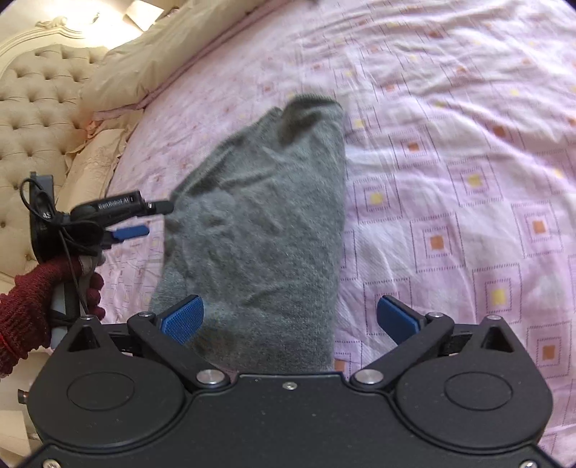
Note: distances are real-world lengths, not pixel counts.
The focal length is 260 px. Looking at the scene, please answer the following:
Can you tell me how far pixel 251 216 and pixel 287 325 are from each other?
0.10 m

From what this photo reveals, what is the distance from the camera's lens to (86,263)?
0.21 meters

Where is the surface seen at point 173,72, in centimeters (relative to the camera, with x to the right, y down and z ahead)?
(-35.4, -48.8, 64.1)

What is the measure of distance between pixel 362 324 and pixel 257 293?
8.3 cm

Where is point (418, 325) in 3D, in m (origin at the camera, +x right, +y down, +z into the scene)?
(0.047, 0.033, 0.089)

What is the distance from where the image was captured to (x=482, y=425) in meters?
0.03

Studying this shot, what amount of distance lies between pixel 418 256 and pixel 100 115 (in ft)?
3.52

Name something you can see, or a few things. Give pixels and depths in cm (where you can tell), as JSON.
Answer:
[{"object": "tufted beige headboard", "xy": [32, 107]}, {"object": "grey knitted sock", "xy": [259, 223], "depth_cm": 22.1}, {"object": "pink patterned bedsheet", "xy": [449, 151], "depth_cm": 19.6}]

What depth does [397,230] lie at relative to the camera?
20.5 cm

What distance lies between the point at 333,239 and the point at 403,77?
21.0cm

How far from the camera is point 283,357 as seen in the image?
17.1cm

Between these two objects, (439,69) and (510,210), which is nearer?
(510,210)

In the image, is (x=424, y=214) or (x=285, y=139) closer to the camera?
(x=424, y=214)

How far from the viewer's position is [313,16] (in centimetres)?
39.9

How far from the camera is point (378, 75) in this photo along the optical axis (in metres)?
0.27

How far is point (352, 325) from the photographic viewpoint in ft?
0.65

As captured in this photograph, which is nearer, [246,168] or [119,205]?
[119,205]

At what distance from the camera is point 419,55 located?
0.24m
